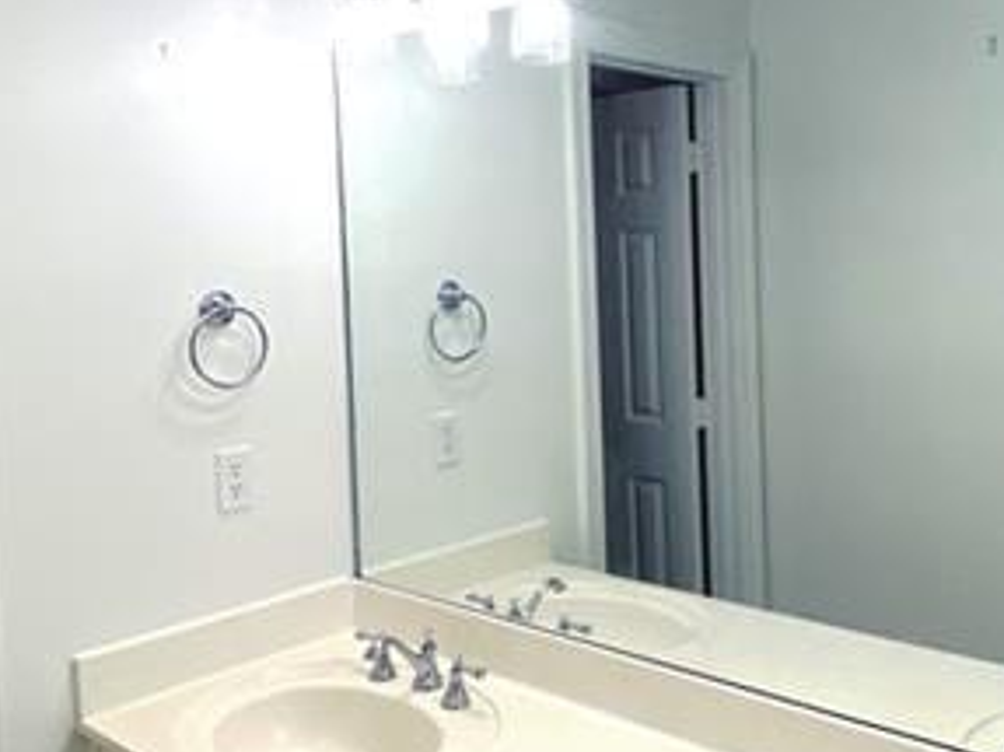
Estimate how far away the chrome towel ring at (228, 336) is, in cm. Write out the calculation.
Edge pixels: (226, 290), (226, 395)
Actual size ≈ 18.4 cm
Size in pixels = 395 - 290 = 105 px
Focal length ≈ 1120 px
Distance = focal length * actual size / size in pixels = 1120 * 18.4 / 105 = 196.3 cm
